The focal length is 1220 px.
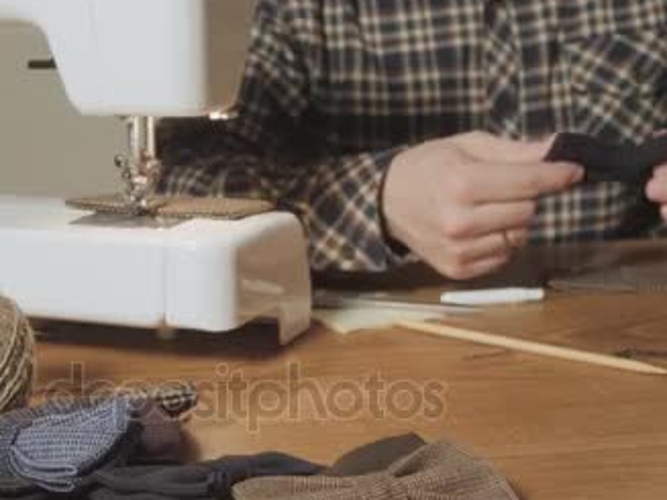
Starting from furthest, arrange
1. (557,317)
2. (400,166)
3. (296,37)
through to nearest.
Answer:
(296,37)
(400,166)
(557,317)

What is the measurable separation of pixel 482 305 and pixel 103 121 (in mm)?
1448

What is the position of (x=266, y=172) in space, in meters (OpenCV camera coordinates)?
(-0.08, -0.09, 1.42)

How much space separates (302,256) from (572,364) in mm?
238

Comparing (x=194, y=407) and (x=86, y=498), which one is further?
(x=194, y=407)

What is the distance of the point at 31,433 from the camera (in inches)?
25.0

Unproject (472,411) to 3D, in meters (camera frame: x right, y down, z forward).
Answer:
(0.09, 0.11, 0.82)

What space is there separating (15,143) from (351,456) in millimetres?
1883

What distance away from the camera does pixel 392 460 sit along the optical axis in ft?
2.20

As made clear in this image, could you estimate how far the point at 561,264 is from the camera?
1.31 metres

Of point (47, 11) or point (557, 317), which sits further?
point (557, 317)

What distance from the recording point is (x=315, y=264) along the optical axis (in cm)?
131

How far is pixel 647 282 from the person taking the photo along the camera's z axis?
1.20m

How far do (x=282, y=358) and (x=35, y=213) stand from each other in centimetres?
25

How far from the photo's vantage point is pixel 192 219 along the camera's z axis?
979 mm

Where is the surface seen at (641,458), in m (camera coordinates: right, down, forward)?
(0.18, 0.12, 0.73)

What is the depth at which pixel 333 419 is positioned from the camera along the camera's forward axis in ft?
2.63

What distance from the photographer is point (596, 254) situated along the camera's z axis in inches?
53.6

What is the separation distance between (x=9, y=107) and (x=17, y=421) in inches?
71.4

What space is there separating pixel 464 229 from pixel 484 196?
0.04 meters

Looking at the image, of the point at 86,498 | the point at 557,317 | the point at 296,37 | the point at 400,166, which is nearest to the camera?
the point at 86,498

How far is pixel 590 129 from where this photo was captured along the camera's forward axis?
64.4 inches
